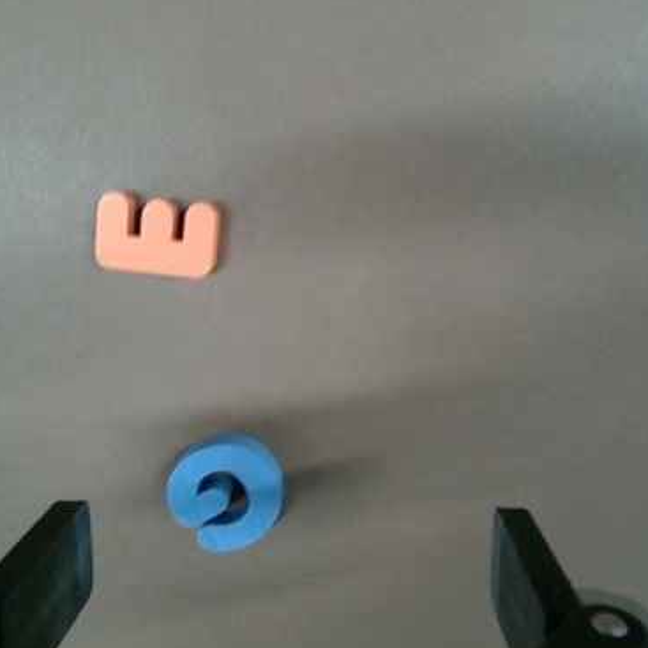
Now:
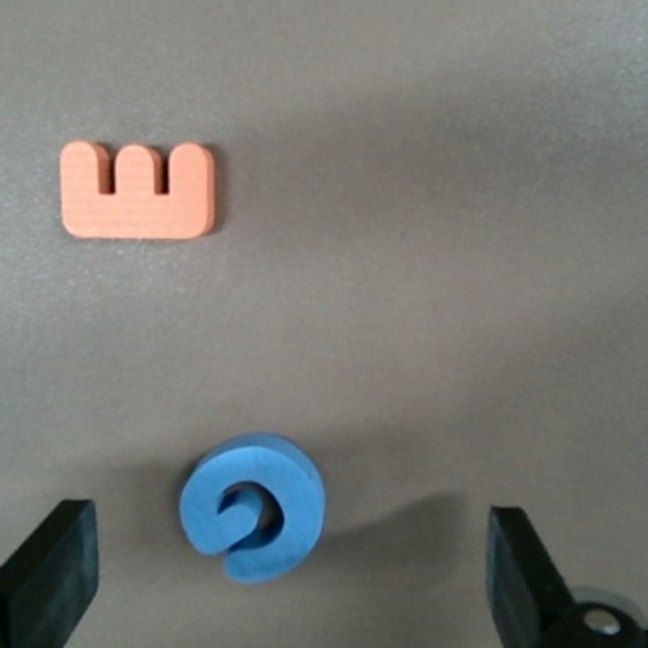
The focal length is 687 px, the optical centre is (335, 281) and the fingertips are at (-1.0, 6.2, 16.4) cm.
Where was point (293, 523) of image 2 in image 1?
[256, 507]
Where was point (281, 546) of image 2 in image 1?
[245, 524]
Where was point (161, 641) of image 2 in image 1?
[141, 593]
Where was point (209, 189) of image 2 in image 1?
[216, 238]
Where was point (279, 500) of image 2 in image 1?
[246, 488]
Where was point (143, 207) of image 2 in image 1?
[162, 249]
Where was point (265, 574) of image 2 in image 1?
[231, 545]
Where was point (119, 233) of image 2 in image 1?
[140, 268]
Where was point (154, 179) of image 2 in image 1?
[172, 227]
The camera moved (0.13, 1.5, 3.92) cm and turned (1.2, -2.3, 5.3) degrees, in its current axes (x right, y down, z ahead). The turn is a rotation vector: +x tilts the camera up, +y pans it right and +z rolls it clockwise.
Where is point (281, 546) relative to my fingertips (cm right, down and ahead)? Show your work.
In image 1: (245, 524)
Lens distortion: small
Without the rotation = (245, 524) rotated by (-1.2, 2.3, -5.3) degrees = (296, 545)
Shift in x = 296 - 281 = 15 px
Pixels from centre = 296 - 335 = -39 px
Depth = (focal length × move right - pixels from centre × move ahead) / shift = (687 × 0.13 - (-39) × 3.92) / 15 = (89.31 - (-152.88)) / 15 = 242.19 / 15 = 16.1 cm
Right of the camera = (x - centre x) × depth / focal length = (281 - 335) × 16.1 / 687 = -1.3 cm
Down from the camera = (y - centre y) × depth / focal length = (546 - 281) × 16.1 / 687 = 6.2 cm
Offset = (right, down, depth) - fingertips = (-1.3, 6.2, 16.1) - (-1.0, 6.2, 16.4) = (-0.3, 0.0, -0.3) cm
Would closing now pinch that exact spot? yes
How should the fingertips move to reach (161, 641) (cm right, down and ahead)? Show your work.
In image 1: (141, 593)
Lens distortion: small
Without the rotation = (141, 593) rotated by (-1.2, 2.3, -5.3) degrees = (199, 623)
Shift in x = 199 - 161 = 38 px
Pixels from centre = 199 - 335 = -136 px
Depth = (focal length × move right - pixels from centre × move ahead) / shift = (687 × 0.13 - (-136) × 3.92) / 38 = (89.31 - (-533.12)) / 38 = 622.43 / 38 = 16.4 cm
Right of the camera = (x - centre x) × depth / focal length = (161 - 335) × 16.4 / 687 = -4.2 cm
Down from the camera = (y - centre y) × depth / focal length = (641 - 281) × 16.4 / 687 = 8.6 cm
Offset = (right, down, depth) - fingertips = (-4.2, 8.6, 16.4) - (-1.0, 6.2, 16.4) = (-3.2, 2.4, 0.0) cm
Would closing now pinch that exact spot? no
